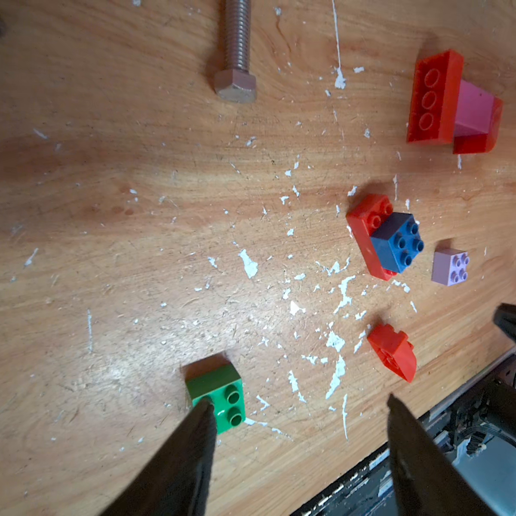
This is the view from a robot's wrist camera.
### If they were exactly equal in size, which would fill less of the frame: the lilac brick at (x=450, y=260) or the grey bolt at (x=235, y=83)?
A) the lilac brick
B) the grey bolt
A

### By the rule that equal-sized things look smaller with distance, which of two equal-sized objects at these positions would seem largest, the grey bolt at (x=235, y=83) or the lilac brick at (x=450, y=260)?
A) the grey bolt
B) the lilac brick
A

### If a strip of tape covers one side edge of the picture far enough to hide the lilac brick at (x=450, y=260) but not the grey bolt at (x=235, y=83), which edge is it on: left or right?
A) right
B) left
A

### Does nudging the blue brick at (x=396, y=239) on its right side, as the camera sees it, move it closer or farther, relative to the green brick at (x=218, y=384)?
A) farther
B) closer
B

### Suppose a calibration error shifted a marker from the green brick at (x=218, y=384) to the lilac brick at (x=450, y=260). In which direction is the shift, left or right?
A) left
B) right
B

### Is it wrong to say that the grey bolt at (x=235, y=83) sits right of the blue brick at (x=396, y=239) from the camera's point of view?
A) no
B) yes
B

